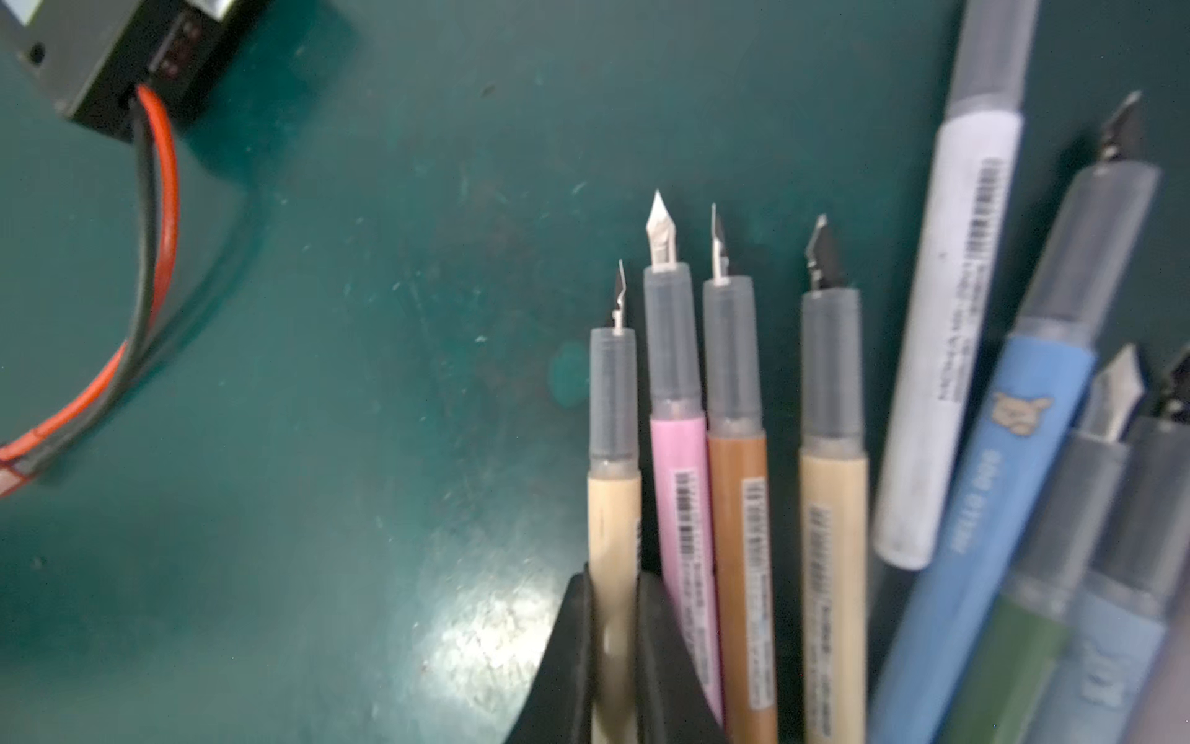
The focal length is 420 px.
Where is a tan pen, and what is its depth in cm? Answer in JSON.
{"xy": [729, 303], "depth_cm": 8.7}
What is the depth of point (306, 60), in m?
0.121
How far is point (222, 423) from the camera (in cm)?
12.6
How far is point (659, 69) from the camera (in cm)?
9.9
